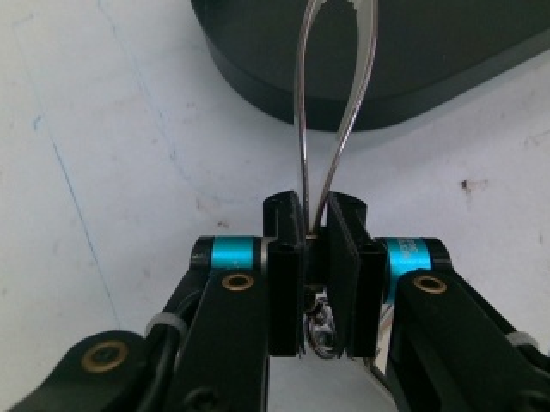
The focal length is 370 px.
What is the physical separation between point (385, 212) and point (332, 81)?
0.07 m

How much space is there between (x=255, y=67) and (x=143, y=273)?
0.376 ft

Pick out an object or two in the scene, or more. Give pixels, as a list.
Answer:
- black tray (459,59)

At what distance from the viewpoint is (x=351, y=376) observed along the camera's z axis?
6.09 inches

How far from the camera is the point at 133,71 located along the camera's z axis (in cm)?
20.1

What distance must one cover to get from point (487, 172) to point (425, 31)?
0.08 meters

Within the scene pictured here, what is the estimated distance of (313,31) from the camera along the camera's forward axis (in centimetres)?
19.9

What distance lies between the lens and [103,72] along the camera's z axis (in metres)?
0.20

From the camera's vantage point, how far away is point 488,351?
0.167ft

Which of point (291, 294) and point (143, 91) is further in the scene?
point (143, 91)

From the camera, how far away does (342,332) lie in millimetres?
84

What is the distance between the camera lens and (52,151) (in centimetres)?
19.1

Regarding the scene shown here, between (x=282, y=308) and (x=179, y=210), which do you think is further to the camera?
(x=179, y=210)

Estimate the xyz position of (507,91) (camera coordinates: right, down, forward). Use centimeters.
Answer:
(11.7, -5.7, 18.5)

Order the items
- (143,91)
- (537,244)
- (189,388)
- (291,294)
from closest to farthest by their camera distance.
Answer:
(189,388)
(291,294)
(537,244)
(143,91)

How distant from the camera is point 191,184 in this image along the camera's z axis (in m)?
0.18

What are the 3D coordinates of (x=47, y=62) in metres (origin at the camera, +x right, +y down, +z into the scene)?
(-0.127, -0.080, 0.206)

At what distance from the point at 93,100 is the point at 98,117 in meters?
0.01
